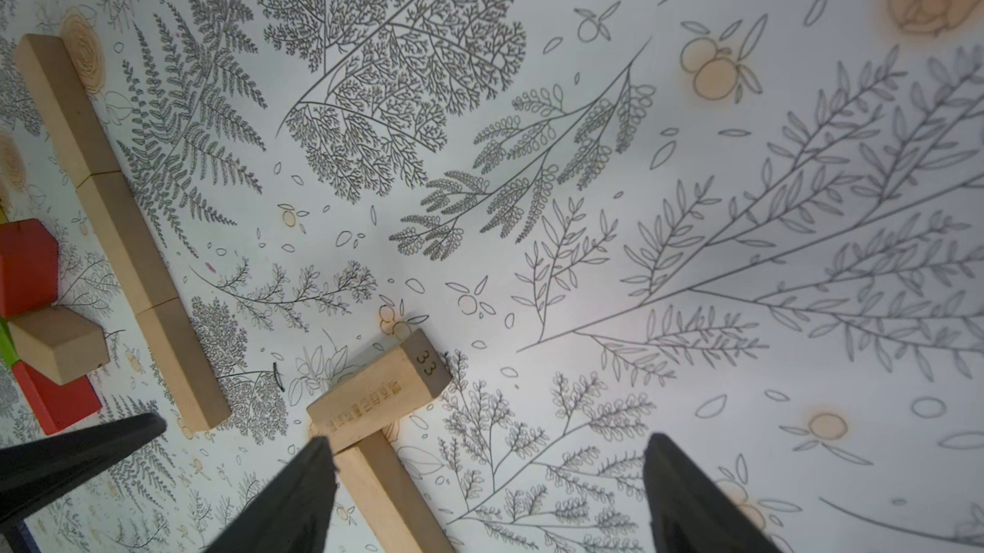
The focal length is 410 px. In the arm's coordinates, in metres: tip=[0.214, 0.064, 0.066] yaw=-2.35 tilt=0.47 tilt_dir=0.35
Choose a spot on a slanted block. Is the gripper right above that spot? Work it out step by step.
Slanted block: pixel (58, 339)
Spot straight below the gripper: (555, 333)
Gap right in the image ≈ -0.345 m
Gap up in the image ≈ -0.074 m
Image right, in the arm's axes = (cos(yaw), sin(yaw)) = (cos(-2.35), sin(-2.35)) = (-0.703, -0.711)
Image up, in the arm's axes = (-sin(yaw), cos(yaw)) = (0.711, -0.703)
Move = gap right × image right + gap up × image up = -0.345 × (-0.703, -0.711) + (-0.074) × (0.711, -0.703) = (0.190, 0.297) m
Goal = tip + move = (0.214, 0.064) + (0.190, 0.297) = (0.404, 0.361) m
Length of the move = √(0.190² + 0.297²) = 0.353 m
Lined up (within 0.02 m)? 0.353 ≥ 0.02, so no
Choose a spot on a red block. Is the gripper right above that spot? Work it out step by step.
Red block: pixel (17, 245)
Spot straight below the gripper: (555, 333)
Gap right in the image ≈ -0.373 m
Gap up in the image ≈ -0.014 m (measured in the arm's xy plane; from this camera angle, the point appears above the landing spot)
Image right, in the arm's axes = (cos(yaw), sin(yaw)) = (cos(-2.35), sin(-2.35)) = (-0.703, -0.711)
Image up, in the arm's axes = (-sin(yaw), cos(yaw)) = (0.711, -0.703)
Move = gap right × image right + gap up × image up = -0.373 × (-0.703, -0.711) + (-0.014) × (0.711, -0.703) = (0.252, 0.275) m
Goal = tip + move = (0.214, 0.064) + (0.252, 0.275) = (0.466, 0.339) m
Length of the move = √(0.252² + 0.275²) = 0.373 m
Lined up (within 0.02 m)? 0.373 ≥ 0.02, so no
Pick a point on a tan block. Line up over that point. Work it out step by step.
Tan block: pixel (163, 324)
Spot straight below the gripper: (555, 333)
Gap right in the image ≈ -0.225 m
Gap up in the image ≈ -0.040 m (measured in the arm's xy plane; from this camera angle, the point appears above the landing spot)
Image right, in the arm's axes = (cos(yaw), sin(yaw)) = (cos(-2.35), sin(-2.35)) = (-0.703, -0.711)
Image up, in the arm's axes = (-sin(yaw), cos(yaw)) = (0.711, -0.703)
Move = gap right × image right + gap up × image up = -0.225 × (-0.703, -0.711) + (-0.040) × (0.711, -0.703) = (0.130, 0.188) m
Goal = tip + move = (0.214, 0.064) + (0.130, 0.188) = (0.344, 0.252) m
Length of the move = √(0.130² + 0.188²) = 0.229 m
Lined up to begin with (within 0.02 m)? 0.229 ≥ 0.02, so no
